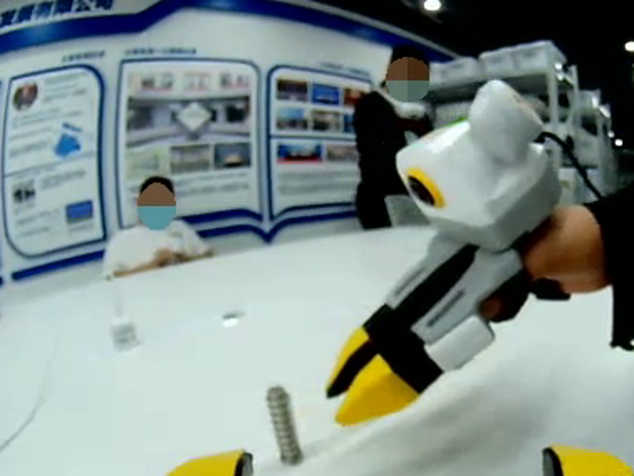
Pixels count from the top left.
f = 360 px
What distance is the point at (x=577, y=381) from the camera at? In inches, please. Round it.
The point at (x=577, y=381) sits about 10 in away.

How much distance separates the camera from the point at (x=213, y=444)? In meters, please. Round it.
It's 0.23 m away.

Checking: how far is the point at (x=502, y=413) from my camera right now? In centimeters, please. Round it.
That's 23 cm.

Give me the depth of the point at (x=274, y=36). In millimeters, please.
Approximately 2298 mm.

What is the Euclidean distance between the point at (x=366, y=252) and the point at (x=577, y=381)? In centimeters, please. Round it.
Around 72 cm, point to point.

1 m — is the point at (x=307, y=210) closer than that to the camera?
no

